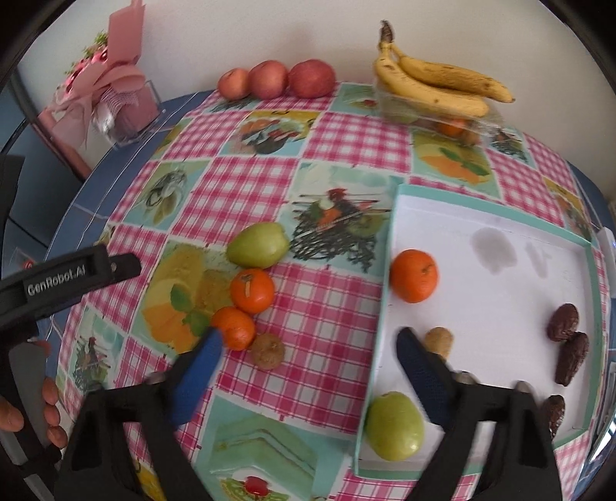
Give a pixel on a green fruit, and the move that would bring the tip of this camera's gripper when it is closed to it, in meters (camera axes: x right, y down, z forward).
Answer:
(395, 426), offset (0.052, 0.061, -0.018)

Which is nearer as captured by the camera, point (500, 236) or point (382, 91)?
point (500, 236)

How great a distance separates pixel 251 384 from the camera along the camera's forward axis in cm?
16.6

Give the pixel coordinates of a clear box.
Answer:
(435, 116)

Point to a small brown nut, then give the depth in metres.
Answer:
[439,341], 0.139 metres

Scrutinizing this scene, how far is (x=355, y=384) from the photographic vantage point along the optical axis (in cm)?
15.8

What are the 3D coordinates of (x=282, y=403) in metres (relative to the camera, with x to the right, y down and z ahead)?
(-0.018, 0.105, 0.158)

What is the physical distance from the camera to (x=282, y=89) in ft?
1.07

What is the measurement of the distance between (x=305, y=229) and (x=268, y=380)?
136mm

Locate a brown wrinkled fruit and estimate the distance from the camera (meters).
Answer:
(268, 352), 0.155 meters

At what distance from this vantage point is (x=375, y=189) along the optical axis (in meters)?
0.22

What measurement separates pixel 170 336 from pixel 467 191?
1.104 ft

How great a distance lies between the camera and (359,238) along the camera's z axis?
0.21 m

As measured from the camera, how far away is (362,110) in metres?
0.29

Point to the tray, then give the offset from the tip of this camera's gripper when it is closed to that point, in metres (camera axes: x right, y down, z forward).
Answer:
(497, 216), offset (0.188, -0.085, 0.046)

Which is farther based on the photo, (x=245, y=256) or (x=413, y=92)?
(x=413, y=92)

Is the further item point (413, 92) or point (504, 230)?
point (413, 92)

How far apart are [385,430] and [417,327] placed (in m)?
0.08

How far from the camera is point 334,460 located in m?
0.13

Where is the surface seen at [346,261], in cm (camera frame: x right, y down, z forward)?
(3.4, -0.3, 19.9)

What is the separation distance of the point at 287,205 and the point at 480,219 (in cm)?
19.8

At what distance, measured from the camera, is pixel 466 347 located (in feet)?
0.49

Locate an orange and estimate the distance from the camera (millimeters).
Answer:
[414, 276], 149 millimeters
